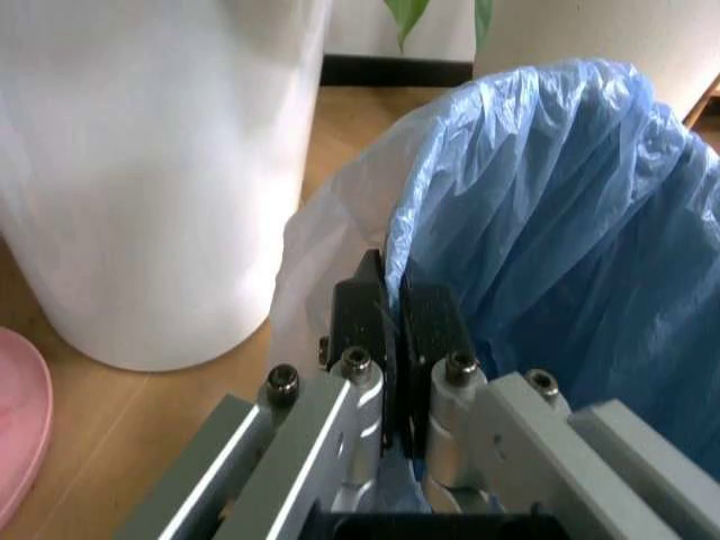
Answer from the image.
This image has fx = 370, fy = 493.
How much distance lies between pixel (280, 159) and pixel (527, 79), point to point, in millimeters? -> 258 millimeters.
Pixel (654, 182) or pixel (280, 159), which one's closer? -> Pixel (654, 182).
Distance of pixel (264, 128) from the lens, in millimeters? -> 326 millimeters.
